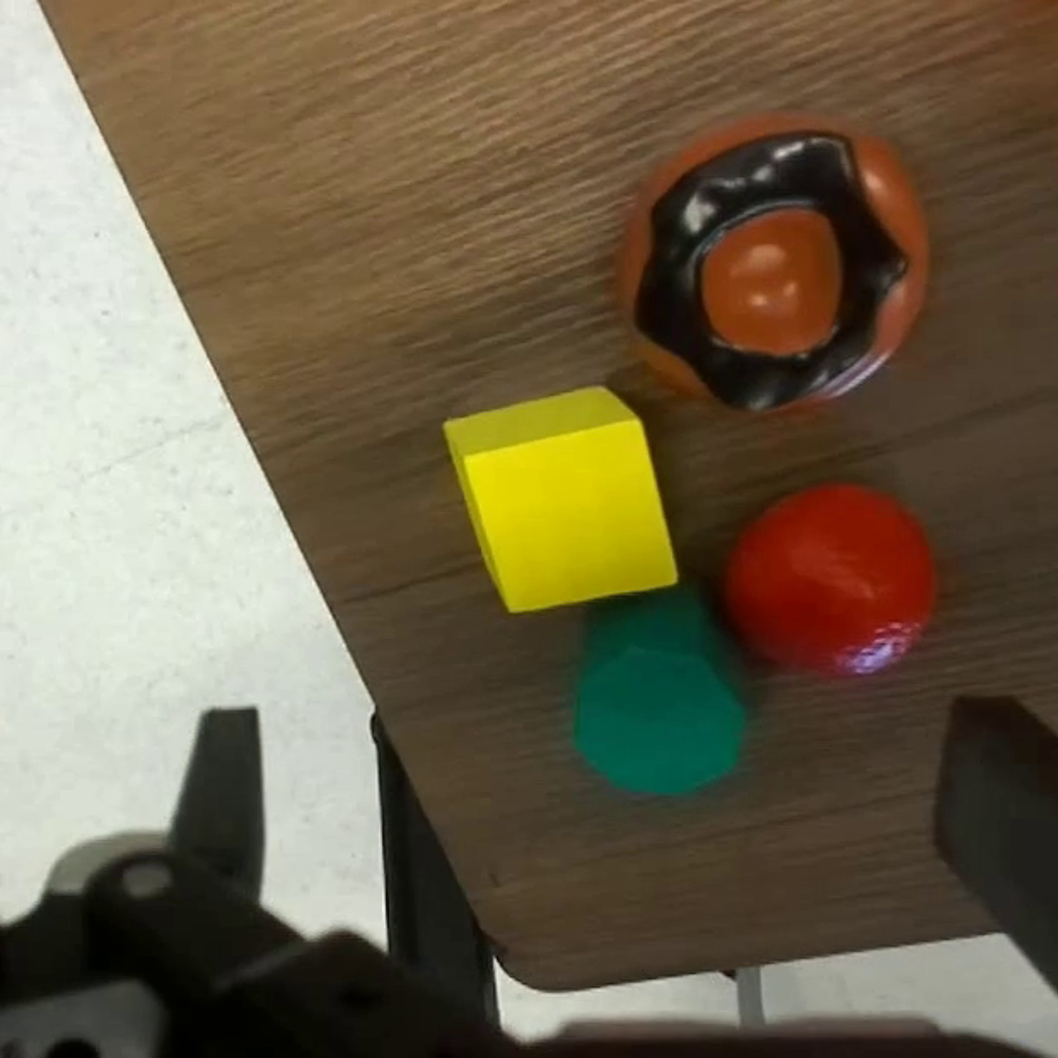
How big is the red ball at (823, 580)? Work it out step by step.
Physical size ~ 4.2 cm
Edge pixels: (726, 580), (934, 580)
Apparent size = 934 - 726 = 208 px
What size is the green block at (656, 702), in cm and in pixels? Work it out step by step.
Physical size ~ 4.6 cm
Edge pixels: (636, 596), (675, 794)
Apparent size = sqrt((675 - 636)**2 + (794 - 596)**2) = 202 px
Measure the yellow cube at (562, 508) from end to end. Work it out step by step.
Physical size ~ 4.6 cm
Edge pixels: (537, 399), (584, 600)
Apparent size = sqrt((584 - 537)**2 + (600 - 399)**2) = 206 px
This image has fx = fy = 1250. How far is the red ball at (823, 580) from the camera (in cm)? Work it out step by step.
Depth = focal length * physical size / apparent size = 1250 * 4.2 / 208 = 25.2 cm
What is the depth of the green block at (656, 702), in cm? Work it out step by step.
Depth = focal length * physical size / apparent size = 1250 * 4.6 / 202 = 28.5 cm
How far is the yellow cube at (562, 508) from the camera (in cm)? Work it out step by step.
Depth = focal length * physical size / apparent size = 1250 * 4.6 / 206 = 27.9 cm
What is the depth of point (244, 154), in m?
0.28
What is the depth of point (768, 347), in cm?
24.7
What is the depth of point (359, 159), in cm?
27.0
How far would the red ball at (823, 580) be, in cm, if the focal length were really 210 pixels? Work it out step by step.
Depth = focal length * physical size / apparent size = 210 * 4.2 / 208 = 4.2 cm
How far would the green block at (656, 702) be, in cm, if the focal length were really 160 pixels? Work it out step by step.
Depth = focal length * physical size / apparent size = 160 * 4.6 / 202 = 3.6 cm
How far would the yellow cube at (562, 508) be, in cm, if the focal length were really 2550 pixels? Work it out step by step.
Depth = focal length * physical size / apparent size = 2550 * 4.6 / 206 = 56.9 cm
